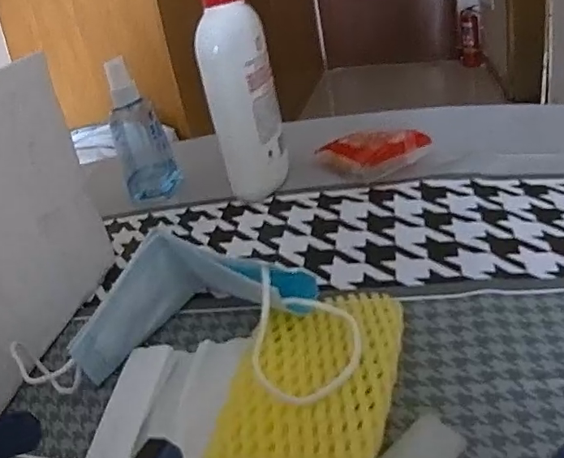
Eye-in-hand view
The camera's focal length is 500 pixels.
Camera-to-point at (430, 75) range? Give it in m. 3.24
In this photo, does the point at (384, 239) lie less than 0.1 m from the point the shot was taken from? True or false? false
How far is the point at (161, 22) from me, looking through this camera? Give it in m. 1.34
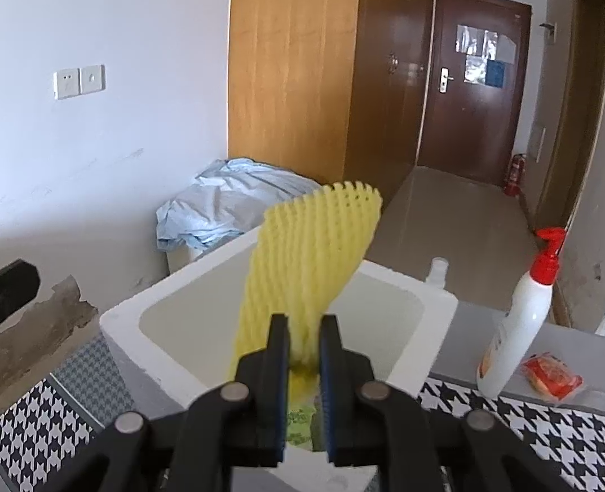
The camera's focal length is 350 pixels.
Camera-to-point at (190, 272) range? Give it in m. 0.24
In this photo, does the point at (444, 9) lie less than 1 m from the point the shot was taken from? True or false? false
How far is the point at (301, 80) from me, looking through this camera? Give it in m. 1.30
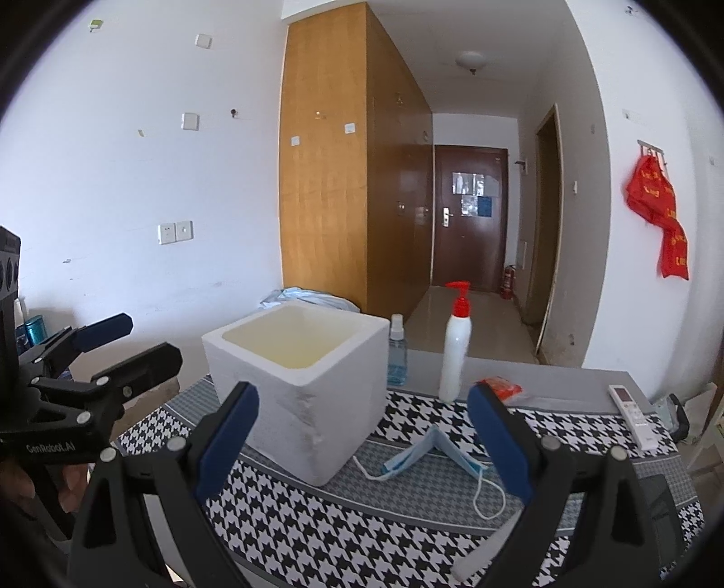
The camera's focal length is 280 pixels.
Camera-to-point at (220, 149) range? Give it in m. 1.09
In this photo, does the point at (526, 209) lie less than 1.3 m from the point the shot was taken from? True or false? false
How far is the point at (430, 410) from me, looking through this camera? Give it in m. 0.42
